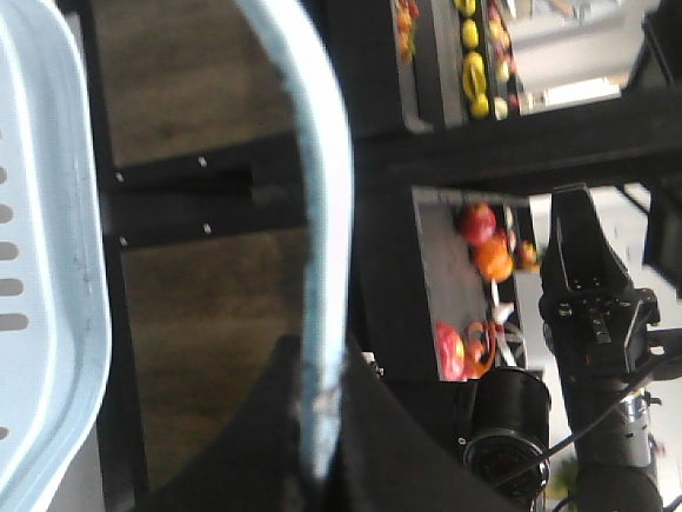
[request] What's the camera's distance to the spot at (18, 1) in cm?
[reply] 21.4
[request] What's the range from the camera to the spot at (125, 158) in cm?
[reply] 109.4
[request] distance the spot at (447, 161) and the spot at (293, 340)
Use cm.
[reply] 80.6
[request] Taking depth into account, what's the distance between the spot at (216, 31) and the spot at (125, 158) in cm?
[reply] 30.3
[request] which is deeper the spot at (447, 161) or the spot at (129, 288)
[reply] spot at (129, 288)
